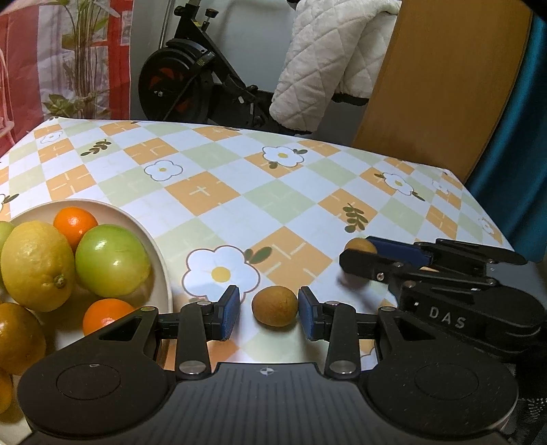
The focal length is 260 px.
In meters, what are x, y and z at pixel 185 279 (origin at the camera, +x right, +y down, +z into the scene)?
(-0.059, 0.034, 0.175)

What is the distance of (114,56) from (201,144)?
2.515 ft

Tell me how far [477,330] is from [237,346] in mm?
136

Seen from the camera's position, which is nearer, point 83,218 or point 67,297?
point 67,297

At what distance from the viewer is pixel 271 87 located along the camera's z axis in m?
1.103

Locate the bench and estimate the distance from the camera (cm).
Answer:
(212, 192), 24.9 cm

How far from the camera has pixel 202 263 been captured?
0.188 metres

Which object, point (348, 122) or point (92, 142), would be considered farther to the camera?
point (348, 122)

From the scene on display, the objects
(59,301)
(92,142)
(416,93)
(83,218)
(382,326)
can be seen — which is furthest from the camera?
(416,93)

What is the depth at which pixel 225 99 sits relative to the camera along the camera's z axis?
3.192 feet

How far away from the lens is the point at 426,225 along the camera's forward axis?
28.6cm

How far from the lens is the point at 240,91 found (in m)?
0.736

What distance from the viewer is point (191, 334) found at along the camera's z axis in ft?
0.258

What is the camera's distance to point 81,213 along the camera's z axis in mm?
151

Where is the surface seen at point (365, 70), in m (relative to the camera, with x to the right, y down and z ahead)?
(0.281, -0.462, 0.587)

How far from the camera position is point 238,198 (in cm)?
25.0

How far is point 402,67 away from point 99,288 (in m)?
0.626

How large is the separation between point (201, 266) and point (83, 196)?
0.151 metres
